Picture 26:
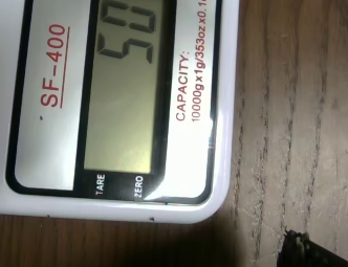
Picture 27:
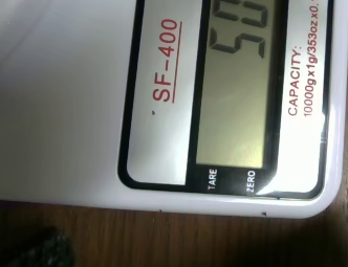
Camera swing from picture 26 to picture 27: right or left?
left
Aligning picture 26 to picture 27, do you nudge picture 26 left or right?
right
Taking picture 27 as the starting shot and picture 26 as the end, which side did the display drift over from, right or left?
right
